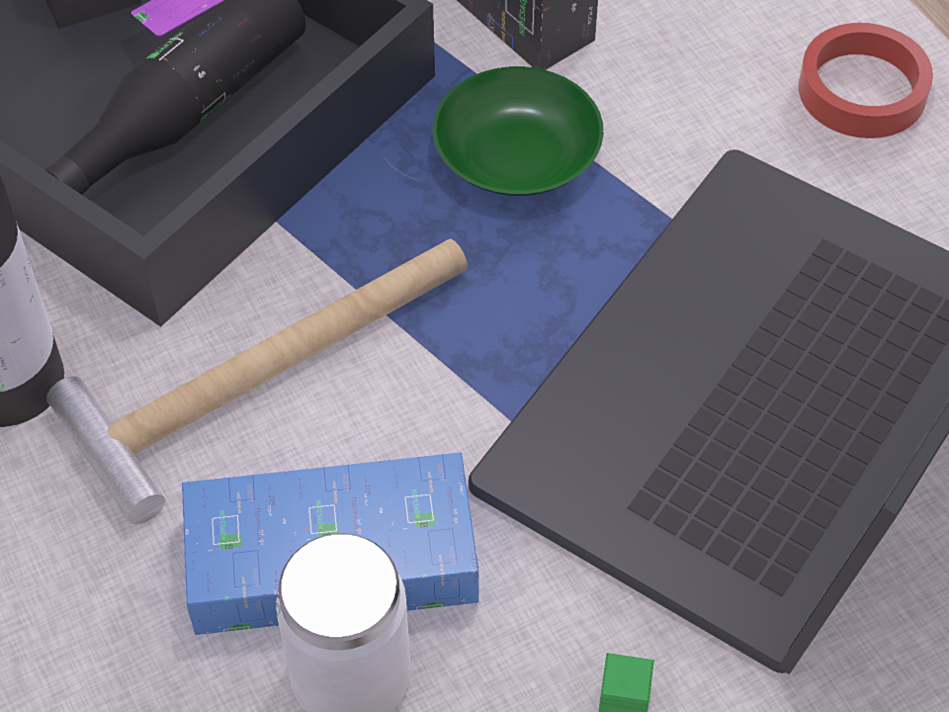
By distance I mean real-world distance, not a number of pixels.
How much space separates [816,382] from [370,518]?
315 millimetres

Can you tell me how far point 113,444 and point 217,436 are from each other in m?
0.071

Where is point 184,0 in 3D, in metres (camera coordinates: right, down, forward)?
(-0.217, -0.266, 1.344)

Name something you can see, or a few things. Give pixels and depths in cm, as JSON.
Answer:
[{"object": "laptop", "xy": [741, 410], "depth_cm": 117.7}, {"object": "block", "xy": [626, 683], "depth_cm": 104.8}]

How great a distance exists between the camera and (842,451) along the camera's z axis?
1.160 meters

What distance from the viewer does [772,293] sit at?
4.047 feet

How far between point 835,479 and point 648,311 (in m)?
0.174

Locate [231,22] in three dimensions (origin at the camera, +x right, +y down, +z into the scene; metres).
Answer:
(-0.177, -0.244, 1.314)

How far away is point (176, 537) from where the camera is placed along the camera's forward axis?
3.733 feet

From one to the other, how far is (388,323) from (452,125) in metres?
0.175

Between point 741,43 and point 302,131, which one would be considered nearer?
point 302,131

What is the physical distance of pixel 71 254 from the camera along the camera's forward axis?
124.8 cm

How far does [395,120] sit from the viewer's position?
134.2 cm

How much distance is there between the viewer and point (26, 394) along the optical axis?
3.830 feet

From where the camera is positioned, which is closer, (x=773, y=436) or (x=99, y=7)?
(x=773, y=436)

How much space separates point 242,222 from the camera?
1.248 meters

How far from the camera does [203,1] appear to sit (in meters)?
1.335
